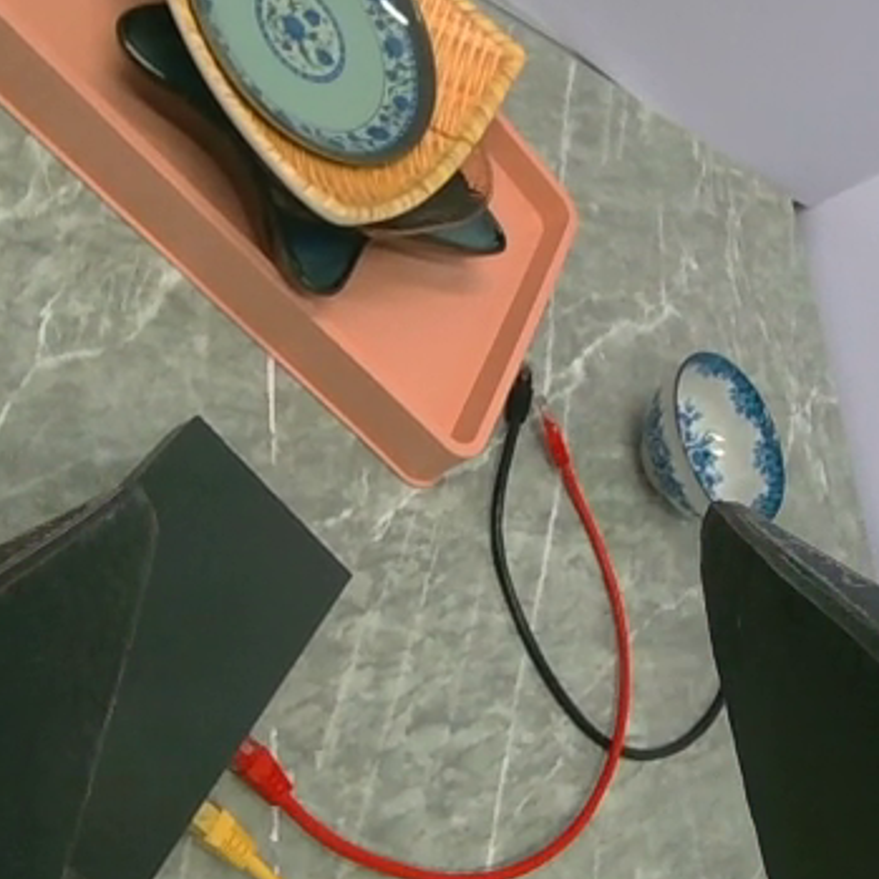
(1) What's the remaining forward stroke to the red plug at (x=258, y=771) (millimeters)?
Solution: Roughly 52 mm ahead of the tips.
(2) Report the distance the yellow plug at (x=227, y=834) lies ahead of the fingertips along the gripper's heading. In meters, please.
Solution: Approx. 0.027 m.
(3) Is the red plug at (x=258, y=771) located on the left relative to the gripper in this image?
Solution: Yes
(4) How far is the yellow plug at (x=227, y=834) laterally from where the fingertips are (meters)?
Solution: Approximately 0.083 m left.
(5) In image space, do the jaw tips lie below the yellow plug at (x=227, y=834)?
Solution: No.
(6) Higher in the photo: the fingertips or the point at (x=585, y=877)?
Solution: In the photo, the fingertips appear higher than the point at (x=585, y=877).
